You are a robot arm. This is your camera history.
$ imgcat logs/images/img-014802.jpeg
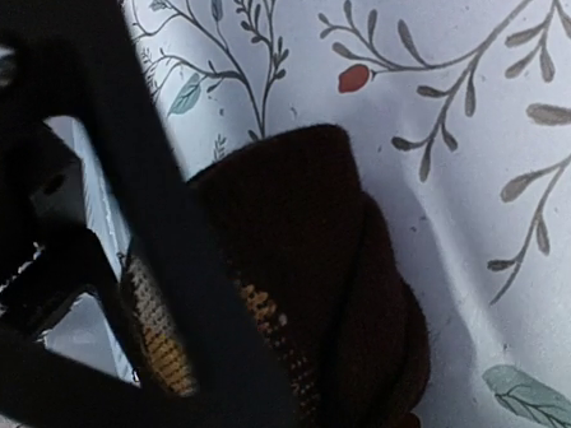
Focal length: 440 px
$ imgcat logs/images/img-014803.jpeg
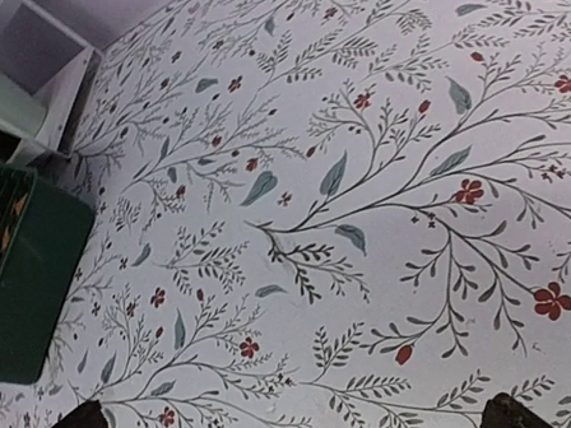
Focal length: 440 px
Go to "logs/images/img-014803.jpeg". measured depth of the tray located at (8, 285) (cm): 36.4
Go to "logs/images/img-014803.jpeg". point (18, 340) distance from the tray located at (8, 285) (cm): 5.9
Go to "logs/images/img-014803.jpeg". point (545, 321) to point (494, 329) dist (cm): 2.6
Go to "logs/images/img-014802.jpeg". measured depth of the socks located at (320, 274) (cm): 7.5
